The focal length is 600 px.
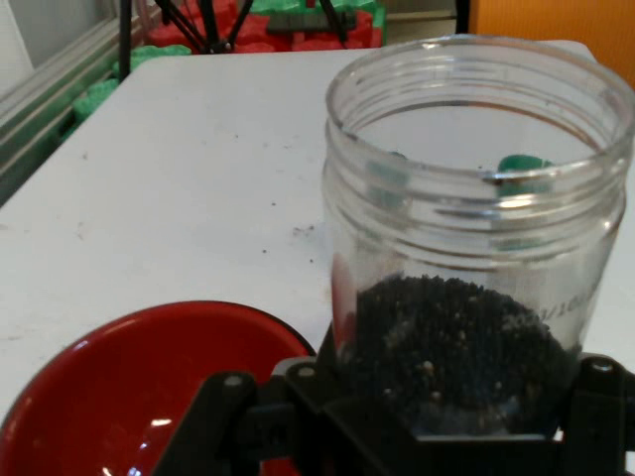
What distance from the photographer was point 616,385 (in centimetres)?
13.2

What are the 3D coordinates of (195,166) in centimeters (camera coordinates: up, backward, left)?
(7.1, -59.0, 11.9)

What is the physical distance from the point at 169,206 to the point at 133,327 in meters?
0.225

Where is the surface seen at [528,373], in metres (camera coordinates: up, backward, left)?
(-0.027, -0.123, -0.043)

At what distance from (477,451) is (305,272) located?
13.21 inches

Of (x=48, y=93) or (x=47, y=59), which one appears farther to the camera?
(x=47, y=59)

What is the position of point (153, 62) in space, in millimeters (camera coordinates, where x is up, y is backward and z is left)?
(244, -836, 227)

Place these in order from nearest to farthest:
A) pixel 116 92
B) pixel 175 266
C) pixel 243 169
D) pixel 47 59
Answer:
pixel 175 266, pixel 243 169, pixel 116 92, pixel 47 59

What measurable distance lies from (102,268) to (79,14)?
74.1 centimetres

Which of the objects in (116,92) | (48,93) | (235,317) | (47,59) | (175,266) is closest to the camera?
(235,317)

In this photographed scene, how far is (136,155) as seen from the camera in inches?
24.40

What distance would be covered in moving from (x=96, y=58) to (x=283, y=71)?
1.237ft

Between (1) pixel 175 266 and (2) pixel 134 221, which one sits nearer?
(1) pixel 175 266

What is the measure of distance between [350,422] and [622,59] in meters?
0.897

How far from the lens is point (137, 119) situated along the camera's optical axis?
0.689m

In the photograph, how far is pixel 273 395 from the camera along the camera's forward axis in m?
0.138

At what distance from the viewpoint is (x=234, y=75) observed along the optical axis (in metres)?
0.774

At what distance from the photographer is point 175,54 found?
100.6cm

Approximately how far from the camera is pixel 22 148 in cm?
77.8

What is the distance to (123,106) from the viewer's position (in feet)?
2.374

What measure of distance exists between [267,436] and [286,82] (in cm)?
65.2

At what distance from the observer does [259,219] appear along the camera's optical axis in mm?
503

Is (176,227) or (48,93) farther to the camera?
(48,93)
